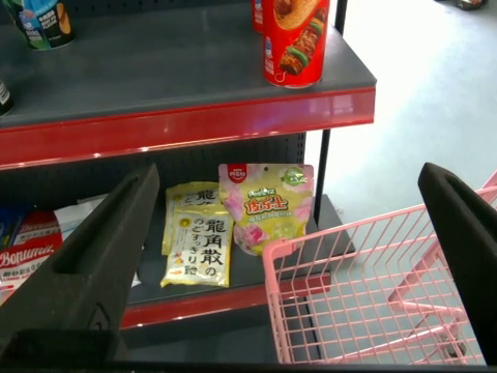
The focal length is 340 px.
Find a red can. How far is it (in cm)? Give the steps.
Location: (292, 41)
Endpoints: (264, 44), (325, 44)
Apparent span = 325 − 264 = 61 px
Real span ≈ 6.1 cm
Distance = focal length × real span / apparent span = 340 × 6.1 / 61 = 34.0 cm
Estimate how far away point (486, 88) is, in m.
2.11
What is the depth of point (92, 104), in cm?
35.4
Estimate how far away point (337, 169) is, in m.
1.70
